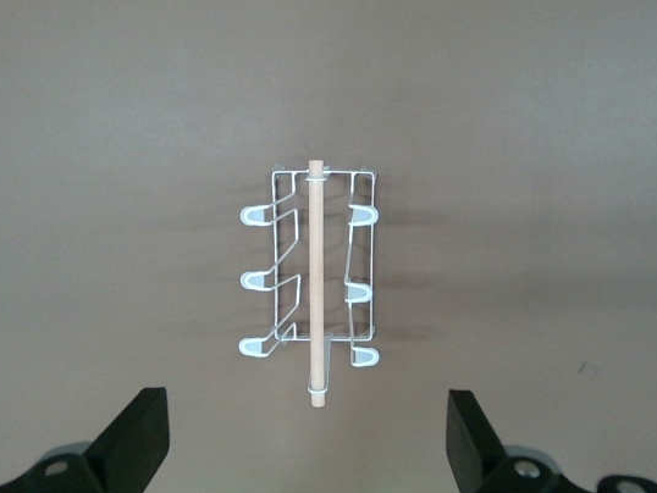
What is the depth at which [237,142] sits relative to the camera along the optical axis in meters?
0.614

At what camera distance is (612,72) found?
1.896 feet

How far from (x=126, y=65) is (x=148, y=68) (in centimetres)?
2.9

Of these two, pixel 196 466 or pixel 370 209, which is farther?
pixel 196 466

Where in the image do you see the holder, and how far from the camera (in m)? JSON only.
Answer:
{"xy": [358, 293], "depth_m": 0.480}

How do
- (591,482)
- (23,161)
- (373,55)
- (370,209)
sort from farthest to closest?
(591,482) > (23,161) > (373,55) > (370,209)

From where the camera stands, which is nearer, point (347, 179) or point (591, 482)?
point (347, 179)

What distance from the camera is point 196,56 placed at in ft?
1.960

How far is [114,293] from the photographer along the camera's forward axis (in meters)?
0.657

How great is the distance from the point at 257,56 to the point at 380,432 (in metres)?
0.538

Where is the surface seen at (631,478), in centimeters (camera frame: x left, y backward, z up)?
(-6.5, -9.9, -4.9)

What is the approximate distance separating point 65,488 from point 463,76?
1.960 ft

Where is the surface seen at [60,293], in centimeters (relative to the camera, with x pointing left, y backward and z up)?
(37.2, -66.0, -6.5)

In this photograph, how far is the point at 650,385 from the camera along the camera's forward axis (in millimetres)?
647

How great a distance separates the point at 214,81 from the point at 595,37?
0.480 m

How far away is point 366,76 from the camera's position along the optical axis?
59.2 cm

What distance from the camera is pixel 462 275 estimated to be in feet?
2.071

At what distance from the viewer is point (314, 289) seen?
1.523 feet
